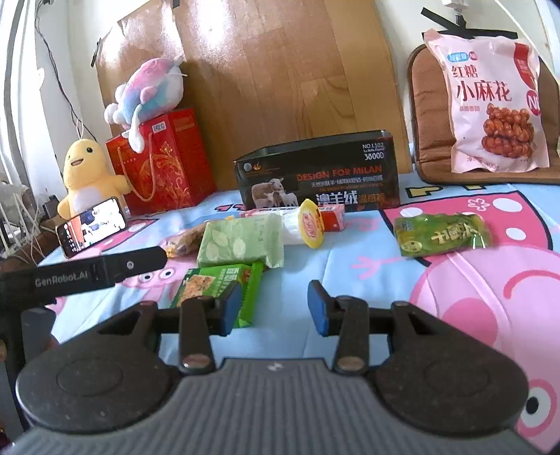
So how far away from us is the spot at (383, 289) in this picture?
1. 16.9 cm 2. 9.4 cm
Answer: 1
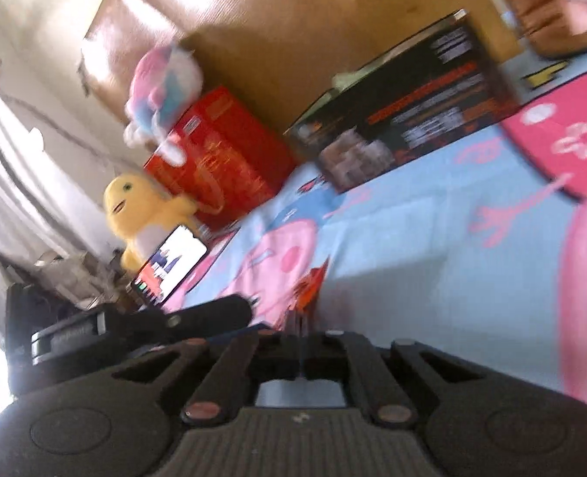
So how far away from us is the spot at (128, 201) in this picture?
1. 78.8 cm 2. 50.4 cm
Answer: 2
